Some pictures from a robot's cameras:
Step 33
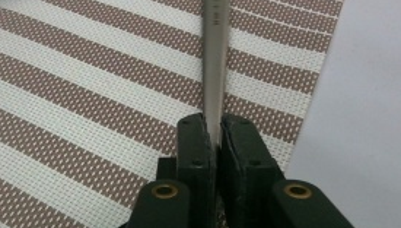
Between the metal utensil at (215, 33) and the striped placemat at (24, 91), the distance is eight centimetres.
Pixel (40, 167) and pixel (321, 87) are eleven centimetres apart.
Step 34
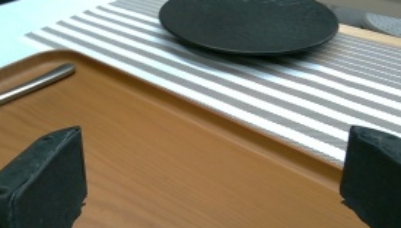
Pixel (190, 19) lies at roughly thirty-nine centimetres from the camera.
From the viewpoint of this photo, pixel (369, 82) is thirty-one centimetres away.
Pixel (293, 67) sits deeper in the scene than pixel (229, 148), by ten centimetres.
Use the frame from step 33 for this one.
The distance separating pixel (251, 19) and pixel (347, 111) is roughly six centimetres.
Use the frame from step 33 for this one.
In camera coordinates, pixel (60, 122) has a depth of twelve centimetres.
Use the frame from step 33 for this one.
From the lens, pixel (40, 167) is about eleven centimetres away.
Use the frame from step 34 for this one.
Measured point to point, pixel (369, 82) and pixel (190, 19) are twenty-one centimetres apart.
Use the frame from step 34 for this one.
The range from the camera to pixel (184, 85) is twenty-nine centimetres.
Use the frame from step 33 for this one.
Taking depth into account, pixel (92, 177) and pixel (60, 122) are three centimetres apart.
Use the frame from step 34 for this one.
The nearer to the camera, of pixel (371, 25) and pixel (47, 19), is pixel (47, 19).
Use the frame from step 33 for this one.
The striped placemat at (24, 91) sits twelve centimetres from the camera.
